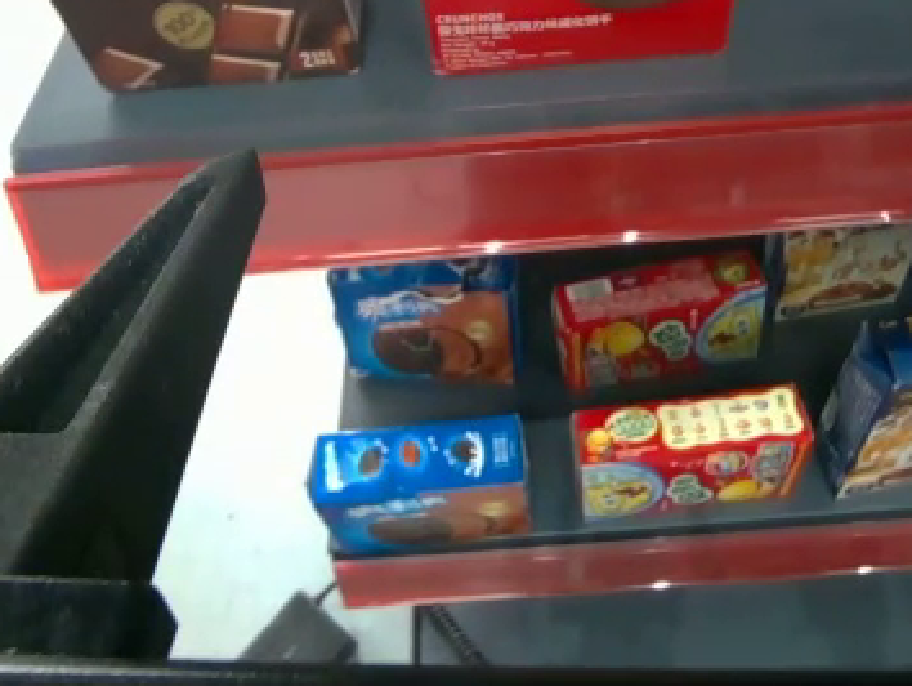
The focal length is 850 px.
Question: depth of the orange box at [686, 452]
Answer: 0.522 metres.

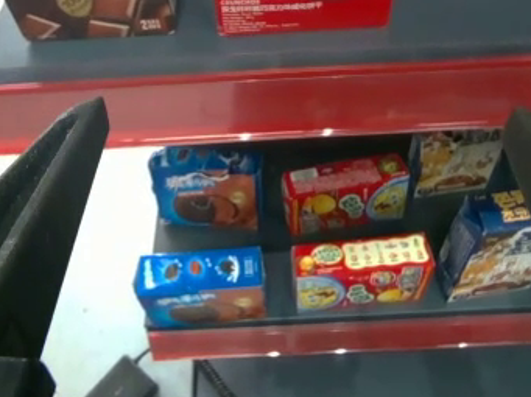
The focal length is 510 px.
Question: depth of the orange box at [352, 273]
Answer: 0.535 metres.

